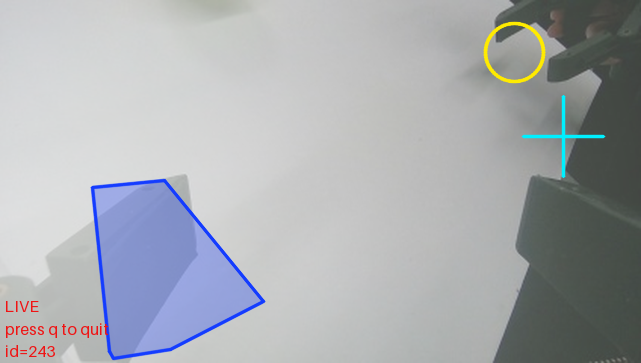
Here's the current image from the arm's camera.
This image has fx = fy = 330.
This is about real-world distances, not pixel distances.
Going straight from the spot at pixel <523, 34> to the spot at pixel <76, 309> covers 518 millimeters.
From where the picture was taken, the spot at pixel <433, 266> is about 195 millimeters away.
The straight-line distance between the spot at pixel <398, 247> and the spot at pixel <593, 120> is 347 millimeters.
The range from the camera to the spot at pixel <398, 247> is 192 millimeters.
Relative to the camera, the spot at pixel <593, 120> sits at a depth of 377 millimeters.
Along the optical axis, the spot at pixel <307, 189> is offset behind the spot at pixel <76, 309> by 132 millimeters.
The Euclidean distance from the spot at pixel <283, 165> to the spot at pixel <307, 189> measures 20 millimeters.
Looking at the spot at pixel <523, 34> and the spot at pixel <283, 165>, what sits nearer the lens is the spot at pixel <283, 165>.
